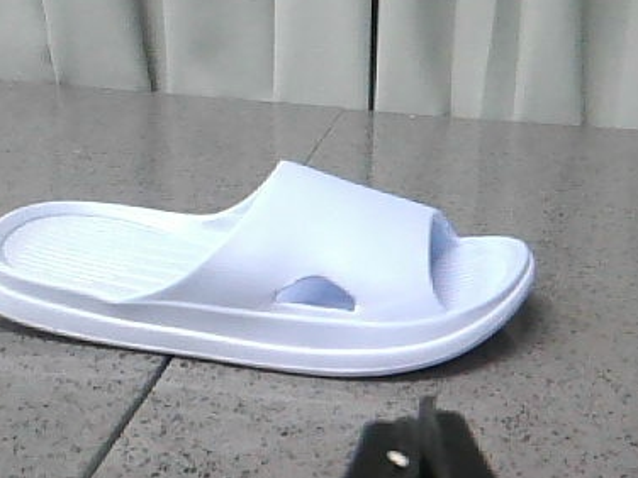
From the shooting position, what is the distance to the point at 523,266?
0.352 m

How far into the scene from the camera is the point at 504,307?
1.102 feet

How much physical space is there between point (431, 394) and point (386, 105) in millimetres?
471

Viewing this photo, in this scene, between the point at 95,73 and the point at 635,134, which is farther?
the point at 95,73

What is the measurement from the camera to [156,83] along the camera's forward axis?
2.625ft

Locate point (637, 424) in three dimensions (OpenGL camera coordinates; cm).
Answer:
(11.7, -6.8, -29.7)

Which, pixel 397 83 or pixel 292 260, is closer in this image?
pixel 292 260

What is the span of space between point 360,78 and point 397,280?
0.455m

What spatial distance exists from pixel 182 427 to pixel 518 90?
522mm

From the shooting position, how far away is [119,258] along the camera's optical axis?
37.2 centimetres

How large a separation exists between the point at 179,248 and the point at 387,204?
9.5 cm

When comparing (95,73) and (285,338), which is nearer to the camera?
(285,338)

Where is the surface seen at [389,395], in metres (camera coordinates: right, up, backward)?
(0.027, -0.060, -0.316)

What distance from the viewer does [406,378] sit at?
1.073 feet

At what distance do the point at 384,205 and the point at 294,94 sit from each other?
42.2cm

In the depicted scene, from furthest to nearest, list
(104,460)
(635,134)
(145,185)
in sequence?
(635,134)
(145,185)
(104,460)

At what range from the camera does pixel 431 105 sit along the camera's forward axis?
0.744 meters

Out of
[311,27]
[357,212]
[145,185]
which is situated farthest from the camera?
[311,27]

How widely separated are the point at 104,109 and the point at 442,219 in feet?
1.387

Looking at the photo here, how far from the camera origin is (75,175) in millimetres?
560

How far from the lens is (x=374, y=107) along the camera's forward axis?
2.498 ft

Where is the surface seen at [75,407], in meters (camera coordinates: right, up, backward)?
(-0.086, -0.060, -0.308)

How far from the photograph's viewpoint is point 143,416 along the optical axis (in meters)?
0.304
